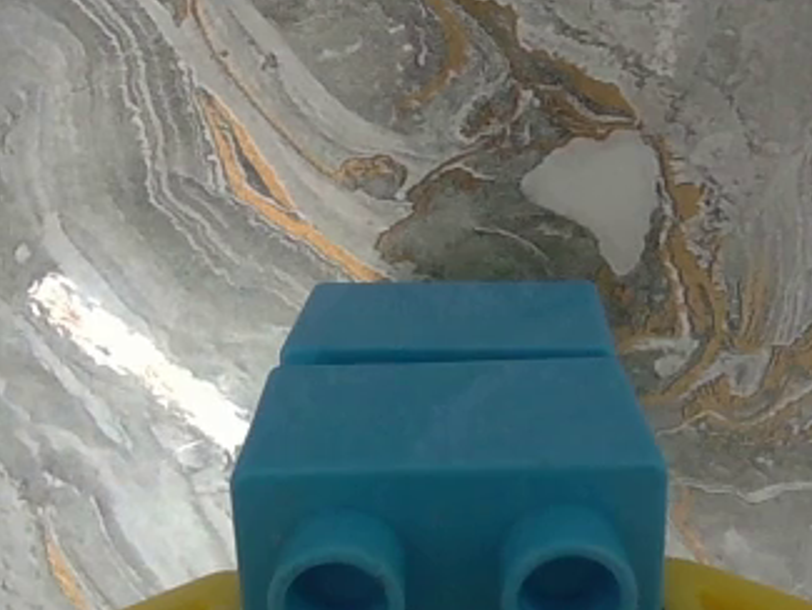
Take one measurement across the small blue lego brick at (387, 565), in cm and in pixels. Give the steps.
True span ~ 3.1 cm
Edge pixels: (241, 565), (660, 565)
Span in pixels = 660 - 241 = 419 px
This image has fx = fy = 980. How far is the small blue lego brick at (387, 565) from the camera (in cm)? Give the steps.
Distance from the camera = focal length * true span / span in pixels = 980 * 3.1 / 419 = 7.3 cm
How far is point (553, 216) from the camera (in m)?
0.146
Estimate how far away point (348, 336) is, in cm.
9.5
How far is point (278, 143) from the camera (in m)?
0.145
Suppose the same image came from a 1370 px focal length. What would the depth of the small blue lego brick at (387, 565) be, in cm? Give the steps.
Distance from the camera = focal length * true span / span in pixels = 1370 * 3.1 / 419 = 10.1 cm
